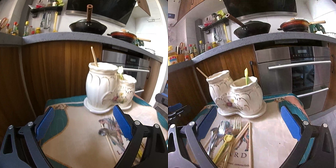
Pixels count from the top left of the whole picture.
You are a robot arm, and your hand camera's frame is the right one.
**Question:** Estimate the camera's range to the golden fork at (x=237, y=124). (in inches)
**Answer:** It's about 8.9 in away.

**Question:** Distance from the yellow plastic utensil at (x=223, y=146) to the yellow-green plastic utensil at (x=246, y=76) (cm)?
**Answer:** 22.0 cm or so.

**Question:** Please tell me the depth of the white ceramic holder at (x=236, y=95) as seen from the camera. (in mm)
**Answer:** It's 208 mm away.

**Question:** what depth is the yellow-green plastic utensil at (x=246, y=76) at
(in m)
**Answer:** 0.257 m, roughly.

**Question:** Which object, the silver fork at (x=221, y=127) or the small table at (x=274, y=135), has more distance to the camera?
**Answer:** It's the silver fork.

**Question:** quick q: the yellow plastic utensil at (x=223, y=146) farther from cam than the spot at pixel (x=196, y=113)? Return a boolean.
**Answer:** false

